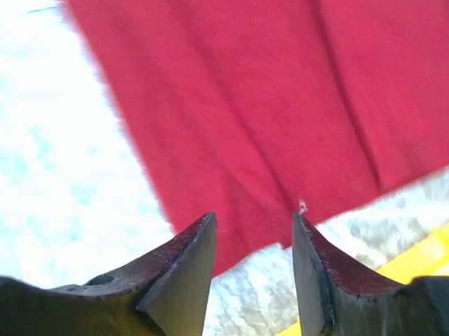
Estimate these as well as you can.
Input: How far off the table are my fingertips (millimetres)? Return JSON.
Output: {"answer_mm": 104}
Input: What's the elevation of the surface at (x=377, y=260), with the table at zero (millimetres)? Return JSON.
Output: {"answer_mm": 0}
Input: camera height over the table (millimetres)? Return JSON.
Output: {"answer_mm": 247}
